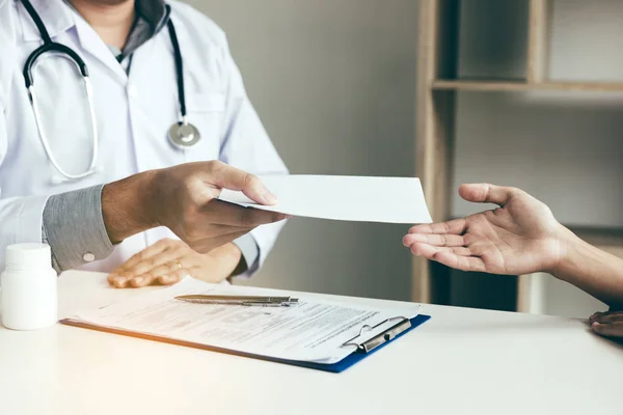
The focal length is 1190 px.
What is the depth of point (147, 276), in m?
1.397
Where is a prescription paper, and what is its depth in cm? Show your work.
Pixel: (248, 324)
Endpoints: (77, 314), (416, 314)
Apparent size = 416 - 77 = 339 px
True size ≈ 34.7 cm
Depth = focal length × true size / apparent size = 1190 × 34.7 / 339 = 121.8 cm
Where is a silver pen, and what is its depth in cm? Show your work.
Pixel: (240, 300)
Endpoints: (175, 298), (297, 302)
Apparent size = √((297 - 175)² + (302 - 298)²) = 122 px
True size ≈ 13.1 cm
Depth = focal length × true size / apparent size = 1190 × 13.1 / 122 = 127.8 cm
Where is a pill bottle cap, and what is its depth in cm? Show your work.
Pixel: (28, 256)
Endpoints: (5, 256), (51, 255)
Apparent size = √((51 - 5)² + (256 - 255)²) = 46 px
True size ≈ 4.5 cm
Depth = focal length × true size / apparent size = 1190 × 4.5 / 46 = 116.4 cm
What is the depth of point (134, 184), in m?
1.339
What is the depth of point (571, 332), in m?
1.207
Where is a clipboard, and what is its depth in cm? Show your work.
Pixel: (333, 367)
Endpoints: (62, 324), (430, 317)
Apparent size = √((430 - 62)² + (324 - 317)²) = 368 px
True size ≈ 35.6 cm
Depth = focal length × true size / apparent size = 1190 × 35.6 / 368 = 115.1 cm
